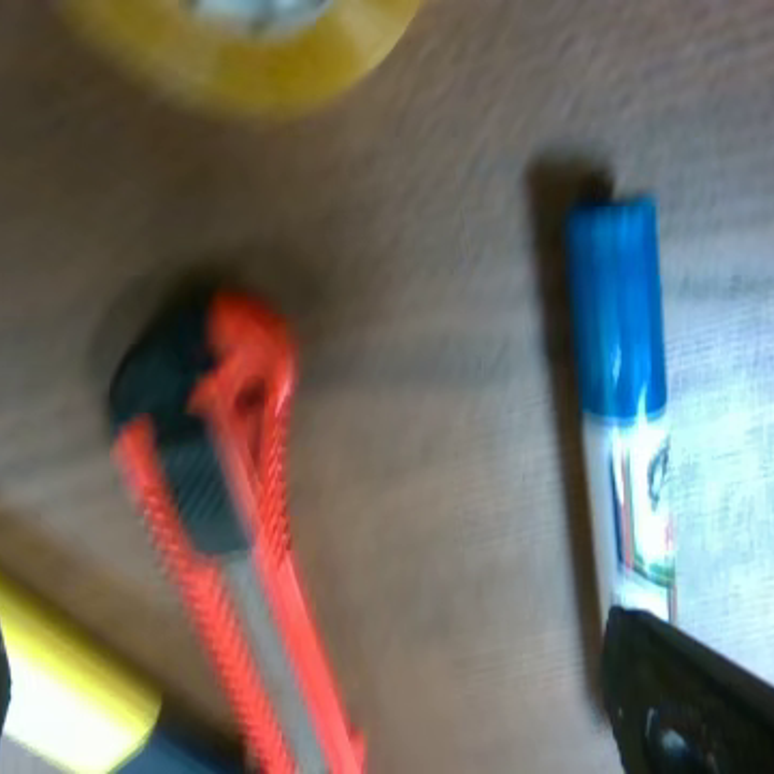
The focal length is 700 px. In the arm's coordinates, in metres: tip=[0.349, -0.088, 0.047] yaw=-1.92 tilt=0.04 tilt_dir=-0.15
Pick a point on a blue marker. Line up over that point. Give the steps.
Blue marker: pixel (609, 228)
Where the gripper would land: (313, 454)
Offset right in the image ≈ 0.048 m
Offset up in the image ≈ 0.048 m
Image right, in the arm's axes = (cos(yaw), sin(yaw)) = (cos(-1.92), sin(-1.92)) = (-0.342, -0.940)
Image up, in the arm's axes = (-sin(yaw), cos(yaw)) = (0.940, -0.342)
Move = offset right × image right + offset up × image up = 0.048 × (-0.342, -0.940) + 0.048 × (0.940, -0.342) = (0.029, -0.062) m
Goal = tip + move = (0.349, -0.088) + (0.029, -0.062) = (0.378, -0.150) m
Distance to move = √(0.029² + (-0.062)²) = 0.068 m
Lined up to begin with (within 0.02 m)? 0.068 ≥ 0.02, so no
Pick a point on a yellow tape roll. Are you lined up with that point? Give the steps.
Yellow tape roll: pixel (241, 72)
Where the gripper would land: (313, 454)
Offset right in the image ≈ -0.010 m
Offset up in the image ≈ 0.072 m
Image right, in the arm's axes = (cos(yaw), sin(yaw)) = (cos(-1.92), sin(-1.92)) = (-0.342, -0.940)
Image up, in the arm's axes = (-sin(yaw), cos(yaw)) = (0.940, -0.342)
Move = offset right × image right + offset up × image up = -0.010 × (-0.342, -0.940) + 0.072 × (0.940, -0.342) = (0.071, -0.015) m
Goal = tip + move = (0.349, -0.088) + (0.071, -0.015) = (0.420, -0.103) m
Distance to move = √(0.071² + (-0.015)²) = 0.073 m
Lined up (within 0.02 m)? 0.073 ≥ 0.02, so no
